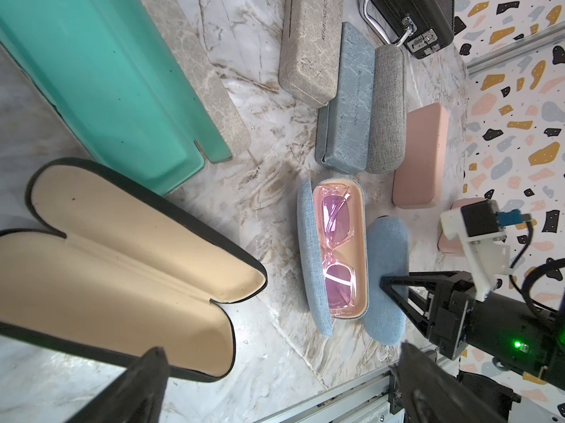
Measured in 3D, the distance from the spot at (96, 305) to the spot at (442, 108) is 49.5 cm.
Relative to the camera, the spot at (289, 304) sits at a depth of 27.2 cm.
From the lens, the spot at (318, 272) is about 23.0 cm away.
From the lens, the spot at (283, 322) is about 26.5 cm away.
The range from the camera to the spot at (442, 108) is 39.5 cm.
